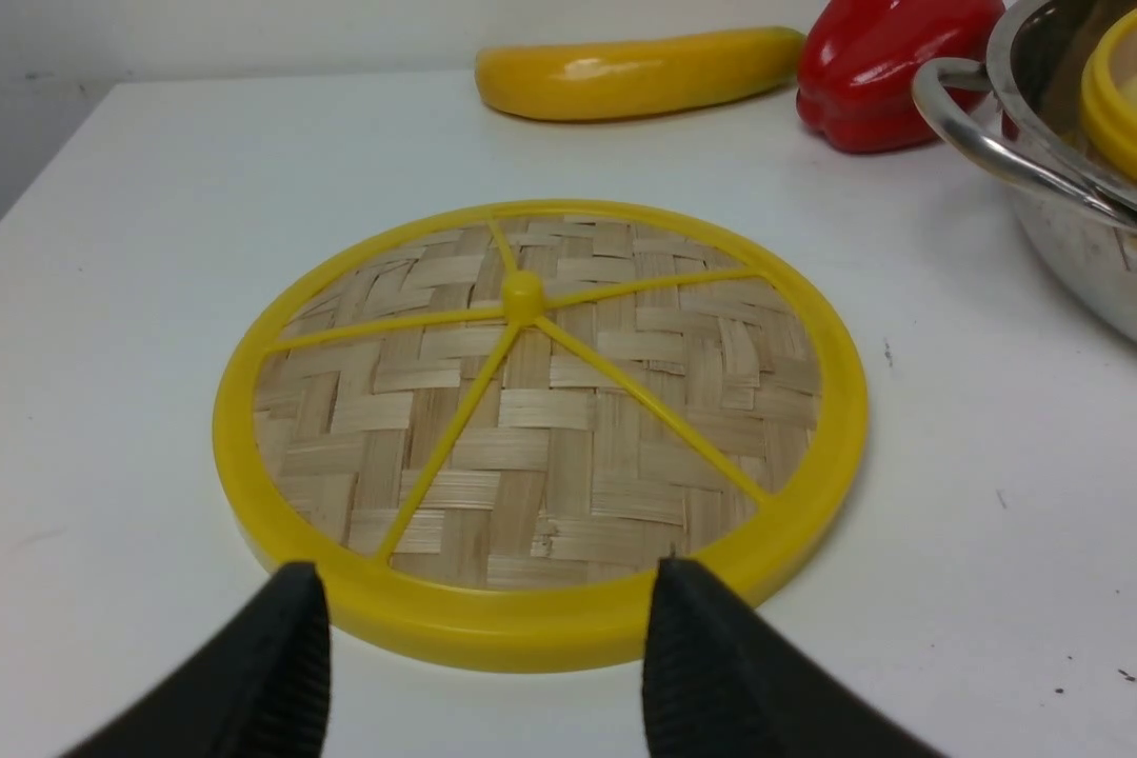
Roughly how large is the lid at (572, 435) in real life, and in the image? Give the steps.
True size ≈ 20.2 cm
Endpoints: (215, 435), (863, 435)
Apparent size = 863 - 215 = 648 px
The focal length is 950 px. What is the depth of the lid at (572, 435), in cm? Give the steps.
Depth = focal length · true size / apparent size = 950 · 20.2 / 648 = 29.6 cm
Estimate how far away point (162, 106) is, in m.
0.519
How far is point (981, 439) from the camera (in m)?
0.307
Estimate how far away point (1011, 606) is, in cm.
26.2
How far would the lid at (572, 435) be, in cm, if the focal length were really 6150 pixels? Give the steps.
Depth = focal length · true size / apparent size = 6150 · 20.2 / 648 = 191.7 cm
